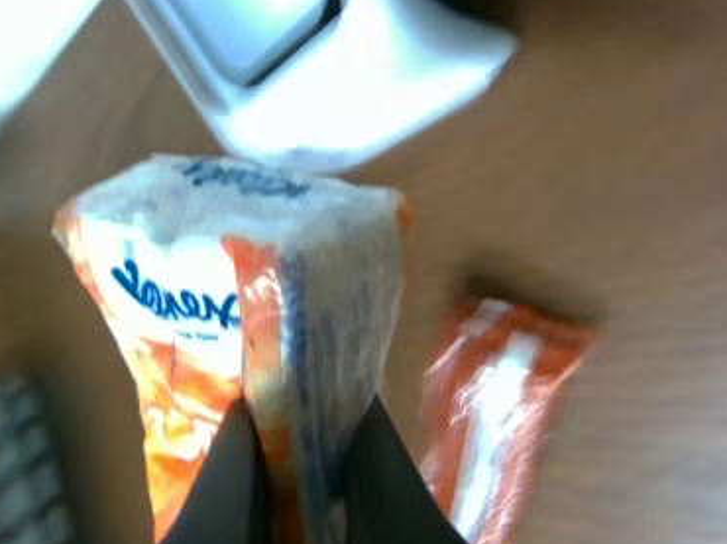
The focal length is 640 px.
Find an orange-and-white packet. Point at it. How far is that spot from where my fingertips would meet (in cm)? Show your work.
Where the fingertips would meet: at (289, 449), depth ≈ 9.5 cm
Orange-and-white packet: at (507, 358), depth ≈ 23.1 cm
Ahead = object depth - fingertip depth = 23.1 - 9.5 = 13.6 cm
Right of the fingertips ≈ 7.9 cm
Down from the fingertips ≈ 1.7 cm
Straight-line distance = √(ahead² + right² + down²) = √(13.6² + 7.9² + 1.7²) = 15.8 cm
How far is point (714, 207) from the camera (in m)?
0.179
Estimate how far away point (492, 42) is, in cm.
20.9
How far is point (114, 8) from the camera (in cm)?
39.4
